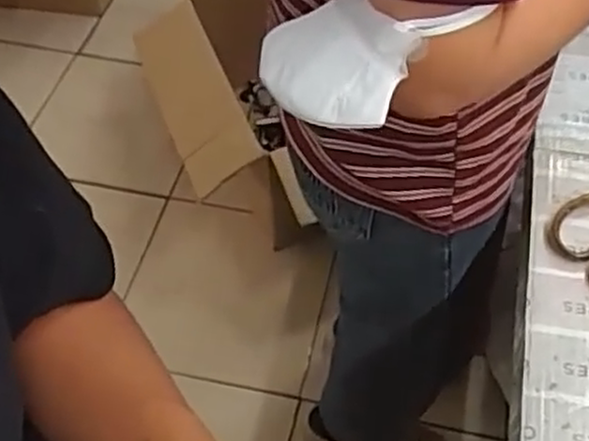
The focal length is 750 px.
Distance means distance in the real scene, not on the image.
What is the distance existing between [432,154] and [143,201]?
133.0 cm

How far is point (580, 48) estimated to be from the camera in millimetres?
765

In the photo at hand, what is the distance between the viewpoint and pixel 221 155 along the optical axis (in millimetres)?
1463

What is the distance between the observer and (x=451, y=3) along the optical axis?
0.391m

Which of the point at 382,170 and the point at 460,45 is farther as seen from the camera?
the point at 382,170

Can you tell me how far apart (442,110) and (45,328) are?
255mm

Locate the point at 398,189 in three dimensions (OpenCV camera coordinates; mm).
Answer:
(87, -26, 619)

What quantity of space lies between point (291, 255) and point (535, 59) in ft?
3.976

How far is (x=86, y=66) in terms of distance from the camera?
7.020 ft

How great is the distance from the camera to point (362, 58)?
41.0cm

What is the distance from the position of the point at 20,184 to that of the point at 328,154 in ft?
1.017

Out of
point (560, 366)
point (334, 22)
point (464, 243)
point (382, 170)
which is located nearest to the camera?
point (334, 22)

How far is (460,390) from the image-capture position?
139.8cm

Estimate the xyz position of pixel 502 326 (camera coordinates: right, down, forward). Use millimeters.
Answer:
(244, 124, 869)

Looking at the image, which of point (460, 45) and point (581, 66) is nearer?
point (460, 45)

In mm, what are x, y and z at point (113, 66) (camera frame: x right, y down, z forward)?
(-499, -429, 2099)

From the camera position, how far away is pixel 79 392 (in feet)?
1.204

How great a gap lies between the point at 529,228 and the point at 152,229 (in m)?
1.301

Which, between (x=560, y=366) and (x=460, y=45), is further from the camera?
(x=560, y=366)

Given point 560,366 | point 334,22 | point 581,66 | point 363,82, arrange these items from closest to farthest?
1. point 363,82
2. point 334,22
3. point 560,366
4. point 581,66

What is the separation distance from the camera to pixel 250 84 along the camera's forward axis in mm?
1920

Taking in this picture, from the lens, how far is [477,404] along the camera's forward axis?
1390mm

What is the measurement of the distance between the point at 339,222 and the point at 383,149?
11.8 centimetres
